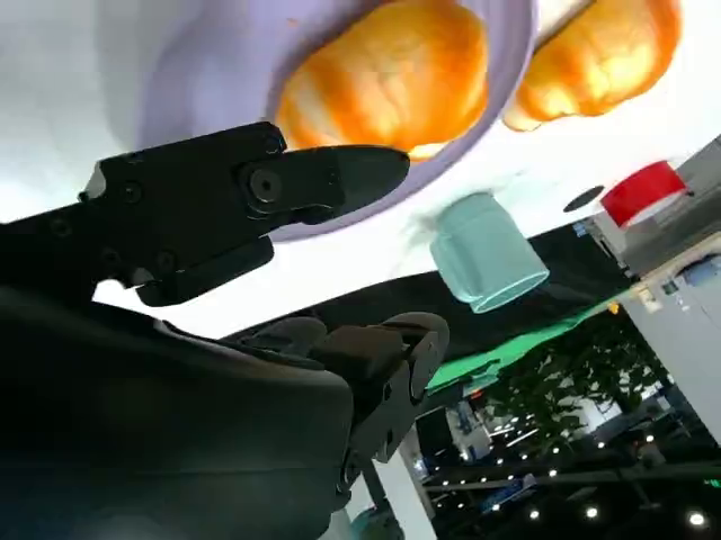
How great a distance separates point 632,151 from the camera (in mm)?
506

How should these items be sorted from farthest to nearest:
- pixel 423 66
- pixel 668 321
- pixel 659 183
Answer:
pixel 668 321 > pixel 659 183 > pixel 423 66

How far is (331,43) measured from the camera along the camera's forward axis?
7.43 inches

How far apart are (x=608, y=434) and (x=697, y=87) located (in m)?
4.88

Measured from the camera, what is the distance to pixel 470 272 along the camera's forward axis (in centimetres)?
39.5

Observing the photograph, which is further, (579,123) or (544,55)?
(579,123)

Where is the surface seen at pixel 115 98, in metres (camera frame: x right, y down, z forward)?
(-0.098, -0.070, 0.174)

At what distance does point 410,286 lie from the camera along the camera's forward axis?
2.503 feet

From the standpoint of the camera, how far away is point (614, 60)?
251mm

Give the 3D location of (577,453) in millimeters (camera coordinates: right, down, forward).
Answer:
(2247, 1878, 4549)

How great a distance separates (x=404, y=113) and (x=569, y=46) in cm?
14.3

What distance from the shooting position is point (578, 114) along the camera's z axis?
28.7cm

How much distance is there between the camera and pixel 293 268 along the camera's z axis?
16.02 inches

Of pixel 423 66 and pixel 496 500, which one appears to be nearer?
pixel 423 66

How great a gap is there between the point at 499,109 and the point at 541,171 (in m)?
0.22

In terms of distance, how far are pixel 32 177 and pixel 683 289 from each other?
2.38 m

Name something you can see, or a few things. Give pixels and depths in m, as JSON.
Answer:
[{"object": "mug", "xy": [488, 252], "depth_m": 0.397}]

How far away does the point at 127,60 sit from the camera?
6.38 inches
